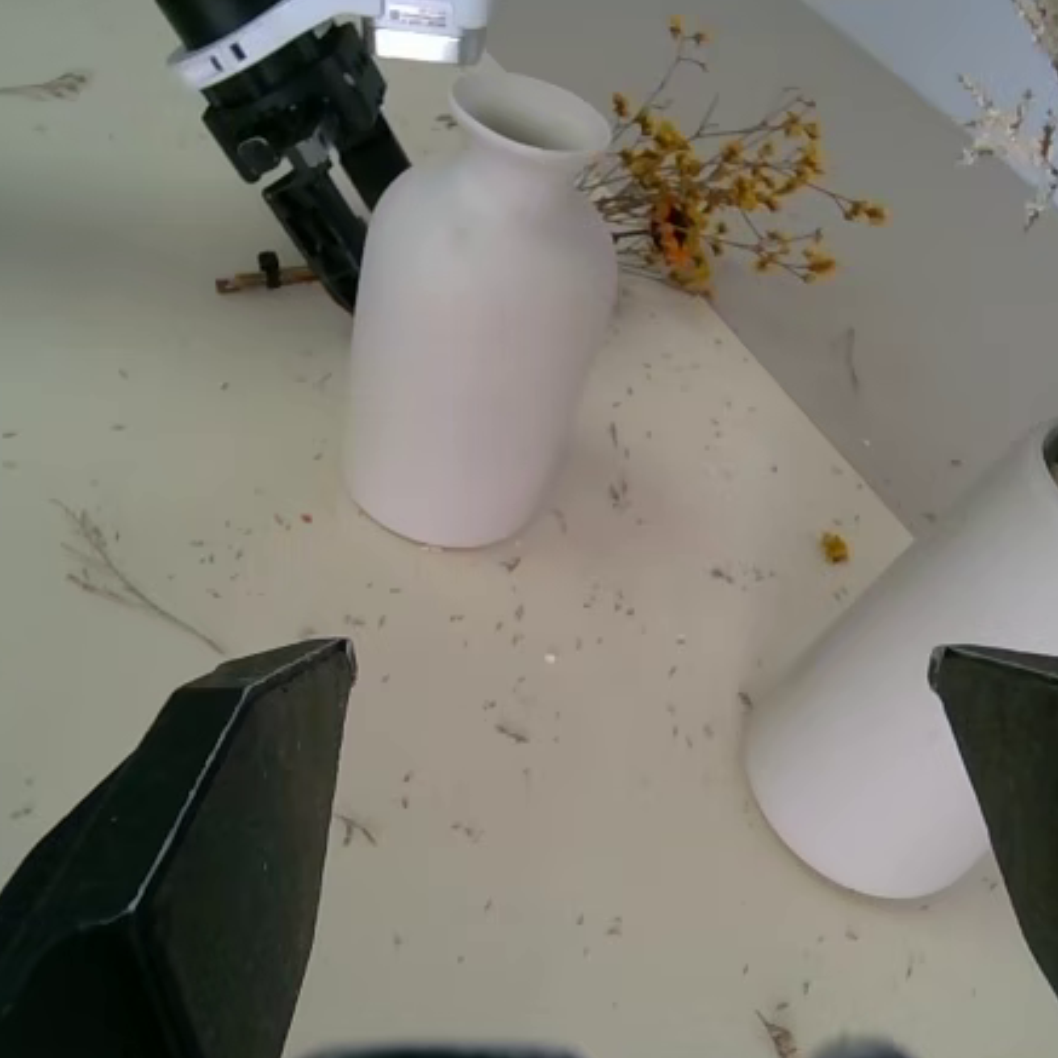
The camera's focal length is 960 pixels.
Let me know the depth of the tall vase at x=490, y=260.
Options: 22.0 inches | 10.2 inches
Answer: 10.2 inches
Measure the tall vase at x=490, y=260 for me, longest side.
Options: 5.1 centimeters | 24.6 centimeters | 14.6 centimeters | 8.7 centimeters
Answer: 14.6 centimeters
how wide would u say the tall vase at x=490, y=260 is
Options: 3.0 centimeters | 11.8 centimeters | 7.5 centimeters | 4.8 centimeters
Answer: 7.5 centimeters
